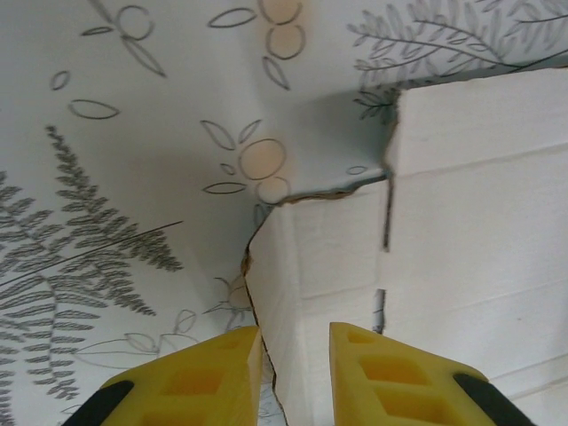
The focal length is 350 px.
The side of the gripper that the paper box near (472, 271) is on is the right.
The approach depth from the fingertips to the paper box is about 4.4 centimetres.
